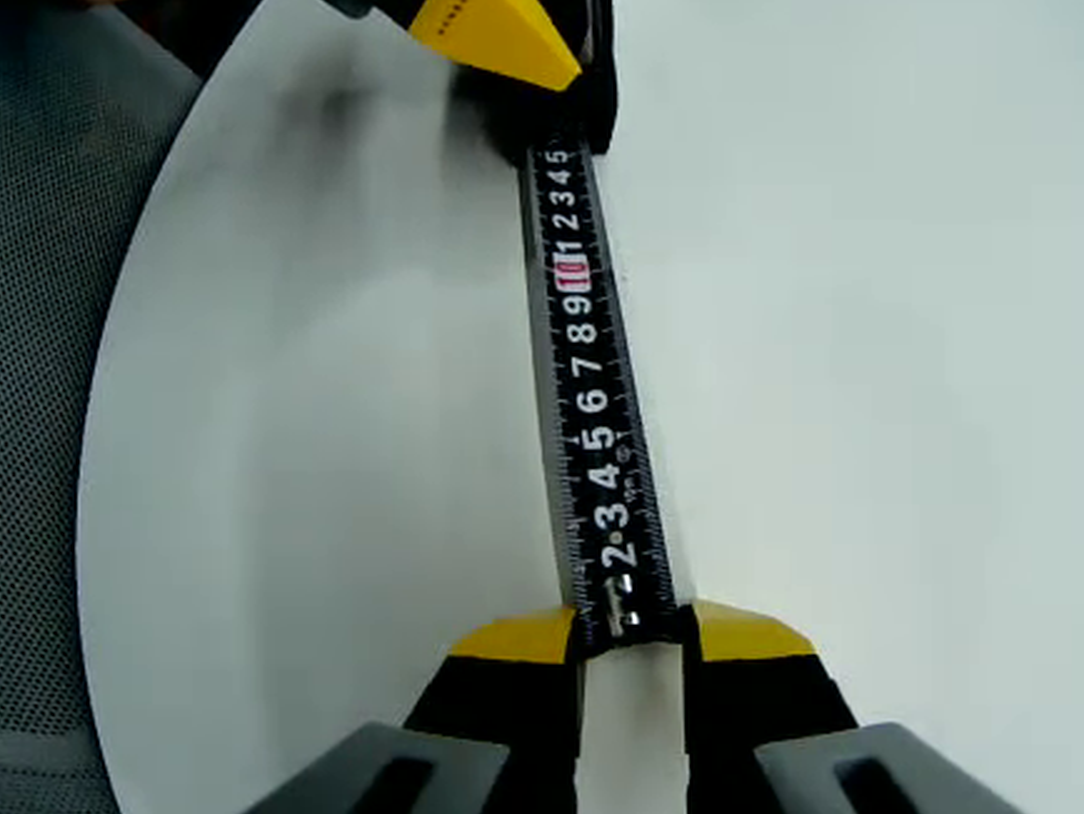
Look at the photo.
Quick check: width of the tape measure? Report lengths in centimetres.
Looks like 2.4 cm.
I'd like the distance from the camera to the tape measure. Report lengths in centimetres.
Depth: 12.8 cm.
